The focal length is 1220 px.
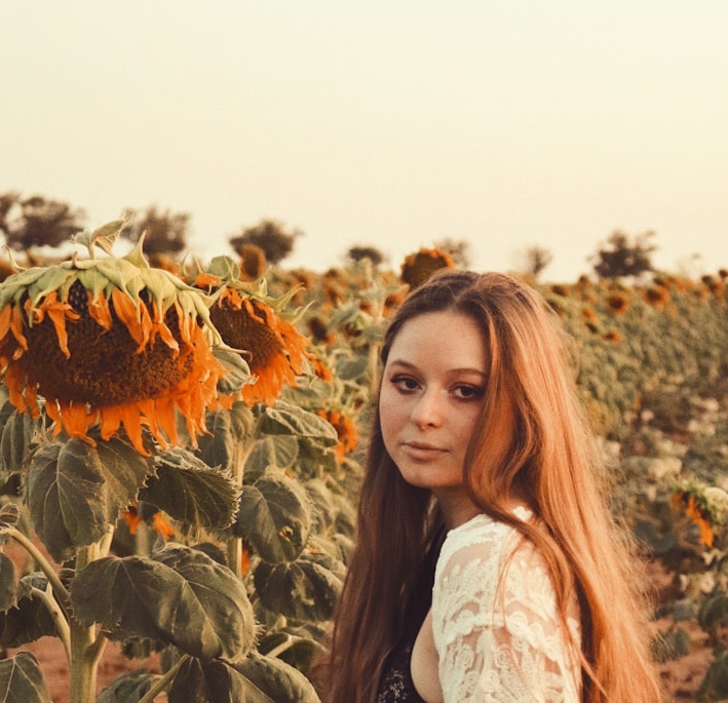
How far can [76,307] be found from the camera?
1610 mm

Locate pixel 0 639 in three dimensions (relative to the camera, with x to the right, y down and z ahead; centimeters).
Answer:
(-56, 44, 189)

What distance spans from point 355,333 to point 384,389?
3495mm

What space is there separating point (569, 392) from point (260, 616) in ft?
3.34

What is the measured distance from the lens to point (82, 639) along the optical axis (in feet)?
5.76

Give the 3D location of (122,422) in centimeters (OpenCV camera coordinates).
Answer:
(-33, 10, 170)

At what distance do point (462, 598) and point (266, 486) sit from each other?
0.66 meters

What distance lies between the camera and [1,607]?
1652 mm

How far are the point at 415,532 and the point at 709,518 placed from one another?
7.64 ft

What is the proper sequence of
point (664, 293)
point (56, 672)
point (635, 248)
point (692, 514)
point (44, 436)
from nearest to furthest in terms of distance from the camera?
1. point (44, 436)
2. point (692, 514)
3. point (56, 672)
4. point (664, 293)
5. point (635, 248)

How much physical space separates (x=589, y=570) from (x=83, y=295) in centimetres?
88

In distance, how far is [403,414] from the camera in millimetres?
2028

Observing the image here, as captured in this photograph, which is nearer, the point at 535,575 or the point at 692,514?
the point at 535,575

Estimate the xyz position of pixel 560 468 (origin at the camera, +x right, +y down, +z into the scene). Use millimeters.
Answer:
(327, 195, 2027)

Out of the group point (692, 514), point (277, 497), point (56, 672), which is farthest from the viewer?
point (56, 672)

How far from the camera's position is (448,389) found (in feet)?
6.56

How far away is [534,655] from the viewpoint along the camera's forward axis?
168 cm

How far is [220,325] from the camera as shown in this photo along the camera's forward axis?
89.3 inches

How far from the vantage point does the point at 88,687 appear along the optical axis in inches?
69.4

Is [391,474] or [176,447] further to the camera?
[391,474]

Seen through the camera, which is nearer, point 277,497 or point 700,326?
point 277,497

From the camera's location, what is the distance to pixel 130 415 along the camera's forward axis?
66.6 inches

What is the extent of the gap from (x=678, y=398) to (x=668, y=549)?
647cm
